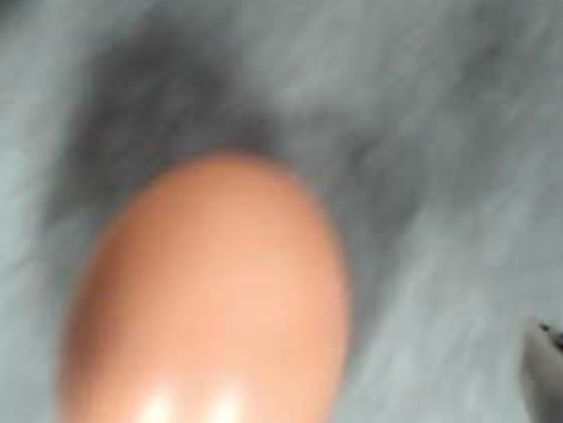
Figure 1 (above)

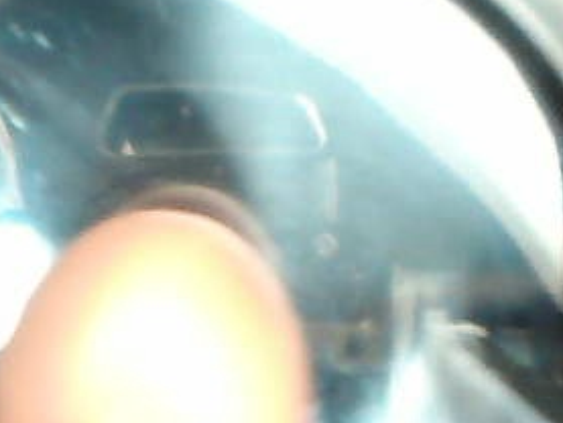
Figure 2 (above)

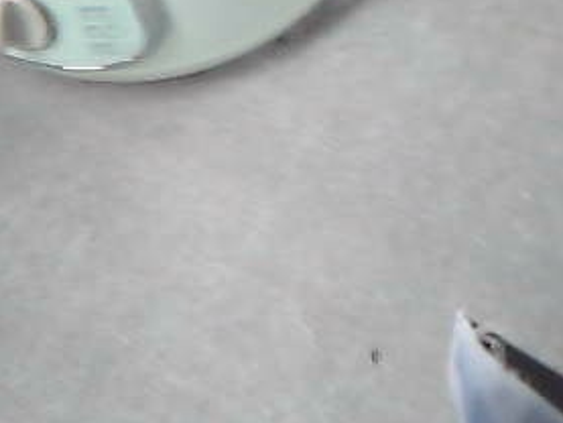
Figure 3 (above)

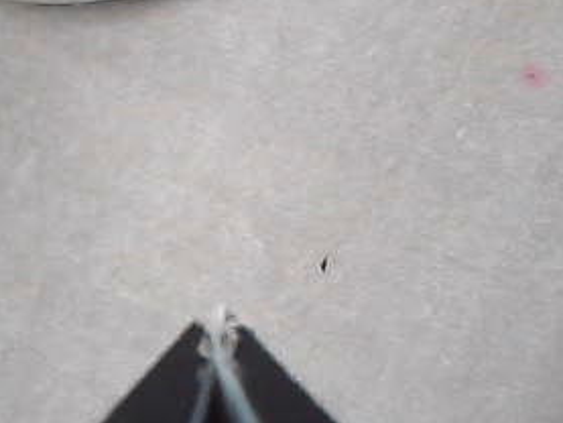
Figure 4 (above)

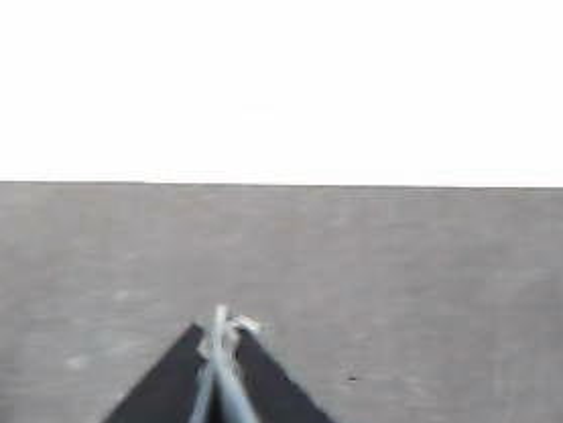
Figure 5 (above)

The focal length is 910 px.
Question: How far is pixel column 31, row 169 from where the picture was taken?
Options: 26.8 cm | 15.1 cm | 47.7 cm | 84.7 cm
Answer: 84.7 cm

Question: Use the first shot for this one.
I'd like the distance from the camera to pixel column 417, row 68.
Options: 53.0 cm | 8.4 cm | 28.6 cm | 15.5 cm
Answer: 15.5 cm

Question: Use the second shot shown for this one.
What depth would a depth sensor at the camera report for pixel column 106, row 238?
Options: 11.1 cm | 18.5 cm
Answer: 11.1 cm

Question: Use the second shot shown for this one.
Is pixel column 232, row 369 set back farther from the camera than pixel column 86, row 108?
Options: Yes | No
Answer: No

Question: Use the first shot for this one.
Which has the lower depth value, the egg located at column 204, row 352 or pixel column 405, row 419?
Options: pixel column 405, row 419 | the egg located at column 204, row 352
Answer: the egg located at column 204, row 352

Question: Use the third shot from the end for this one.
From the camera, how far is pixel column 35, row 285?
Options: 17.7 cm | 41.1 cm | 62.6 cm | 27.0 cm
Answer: 41.1 cm

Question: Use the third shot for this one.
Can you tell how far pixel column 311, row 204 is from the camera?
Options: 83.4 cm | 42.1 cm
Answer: 42.1 cm

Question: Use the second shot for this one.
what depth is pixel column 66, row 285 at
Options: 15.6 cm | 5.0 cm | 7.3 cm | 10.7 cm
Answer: 10.7 cm

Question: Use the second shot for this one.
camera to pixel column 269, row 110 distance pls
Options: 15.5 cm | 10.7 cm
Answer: 15.5 cm

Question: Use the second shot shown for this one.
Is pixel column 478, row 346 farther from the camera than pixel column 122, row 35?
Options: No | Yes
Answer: No

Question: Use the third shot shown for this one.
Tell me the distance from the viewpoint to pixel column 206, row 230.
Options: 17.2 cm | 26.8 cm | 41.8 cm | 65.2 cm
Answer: 41.8 cm

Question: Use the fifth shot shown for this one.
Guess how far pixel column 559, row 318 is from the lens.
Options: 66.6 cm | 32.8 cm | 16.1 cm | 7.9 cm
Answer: 66.6 cm

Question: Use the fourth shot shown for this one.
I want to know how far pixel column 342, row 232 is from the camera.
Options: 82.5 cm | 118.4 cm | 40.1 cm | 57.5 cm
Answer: 40.1 cm

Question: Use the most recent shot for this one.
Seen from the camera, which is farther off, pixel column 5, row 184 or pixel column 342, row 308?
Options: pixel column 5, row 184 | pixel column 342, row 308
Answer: pixel column 5, row 184

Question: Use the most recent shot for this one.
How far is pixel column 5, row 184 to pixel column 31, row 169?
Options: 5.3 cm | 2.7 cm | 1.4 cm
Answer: 2.7 cm

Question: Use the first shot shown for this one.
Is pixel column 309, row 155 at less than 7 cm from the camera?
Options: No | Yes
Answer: No

